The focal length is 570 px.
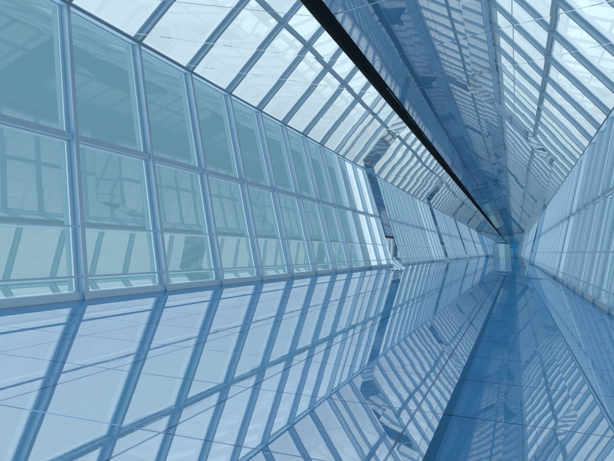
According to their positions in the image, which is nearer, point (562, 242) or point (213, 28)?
point (213, 28)

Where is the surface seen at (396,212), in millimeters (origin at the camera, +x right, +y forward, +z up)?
(8183, 53762, 1649)

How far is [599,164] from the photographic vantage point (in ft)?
49.9

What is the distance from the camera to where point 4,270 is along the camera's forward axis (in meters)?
47.0

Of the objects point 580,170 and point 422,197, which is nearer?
point 580,170

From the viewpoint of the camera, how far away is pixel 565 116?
47.1 ft

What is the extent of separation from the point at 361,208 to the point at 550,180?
739cm

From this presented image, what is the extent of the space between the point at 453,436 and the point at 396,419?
34 centimetres

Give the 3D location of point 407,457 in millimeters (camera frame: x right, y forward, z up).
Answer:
(431, 2813, -918)

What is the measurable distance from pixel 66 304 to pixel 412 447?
5782mm

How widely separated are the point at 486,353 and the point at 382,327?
156cm

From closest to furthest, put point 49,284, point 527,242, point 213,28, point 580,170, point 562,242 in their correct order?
point 213,28
point 580,170
point 562,242
point 527,242
point 49,284

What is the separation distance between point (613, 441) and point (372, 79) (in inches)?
300

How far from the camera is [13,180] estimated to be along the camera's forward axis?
47.5 meters

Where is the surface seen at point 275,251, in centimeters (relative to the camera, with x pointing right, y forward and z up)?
(-181, 3422, -107)

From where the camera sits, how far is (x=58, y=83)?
47.3 m

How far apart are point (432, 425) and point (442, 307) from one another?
6.32 metres

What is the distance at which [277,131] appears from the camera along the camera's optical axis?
127ft

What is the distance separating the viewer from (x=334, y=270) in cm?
1944

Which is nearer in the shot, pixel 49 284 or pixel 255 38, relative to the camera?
pixel 255 38

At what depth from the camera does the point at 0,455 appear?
261 centimetres

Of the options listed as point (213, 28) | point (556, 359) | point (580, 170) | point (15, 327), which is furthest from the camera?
point (580, 170)

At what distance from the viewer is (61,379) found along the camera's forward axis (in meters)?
3.87
